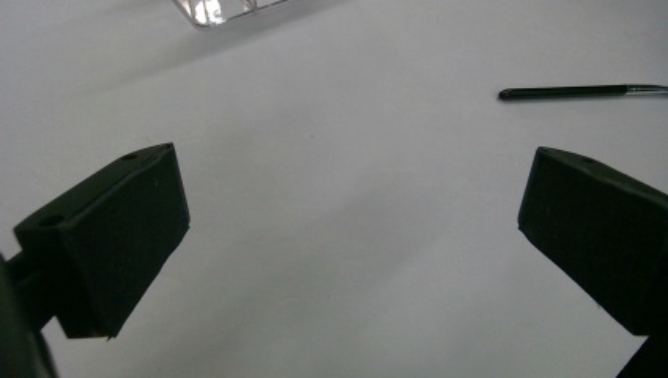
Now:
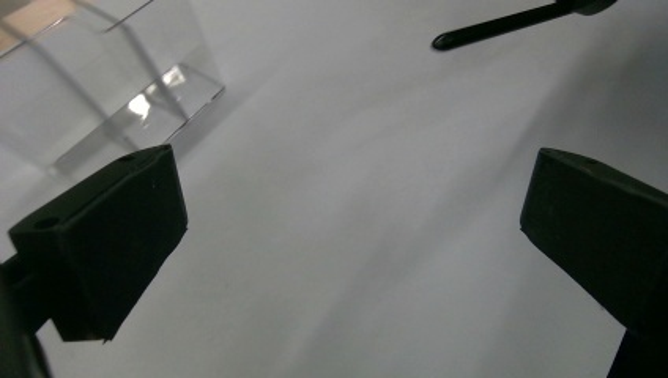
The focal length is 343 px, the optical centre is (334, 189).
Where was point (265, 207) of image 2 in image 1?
[361, 87]
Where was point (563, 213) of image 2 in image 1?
on the gripper
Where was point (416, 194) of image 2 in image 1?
[506, 126]
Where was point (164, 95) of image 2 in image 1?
out of view
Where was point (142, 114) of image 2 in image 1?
out of view
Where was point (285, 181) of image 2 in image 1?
[385, 74]
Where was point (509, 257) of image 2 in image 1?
hidden
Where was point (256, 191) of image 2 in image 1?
[355, 71]
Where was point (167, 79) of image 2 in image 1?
out of view
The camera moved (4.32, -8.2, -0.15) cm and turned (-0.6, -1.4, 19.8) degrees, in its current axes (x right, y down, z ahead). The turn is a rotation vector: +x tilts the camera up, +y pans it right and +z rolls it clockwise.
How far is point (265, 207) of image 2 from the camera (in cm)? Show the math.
In image 1: (361, 87)
Lens distortion: small
With the camera's turn undone = (361, 87) rotated by (0.6, 1.4, -19.8) degrees = (332, 78)
Disparity in y = 78 - 207 = -129 px
Pixels from centre = 78 - 189 = -111 px
Depth = (focal length * move down - pixels from centre * move ahead) / disparity = (343 * (-8.2) - (-111) * (-0.15)) / (-129) = (-2812.6 - 16.65) / (-129) = -2829.25 / (-129) = 21.9 cm
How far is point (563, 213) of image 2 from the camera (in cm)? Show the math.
In image 1: it moves with the camera, so can't triangulate
Depth: about 7.8 cm
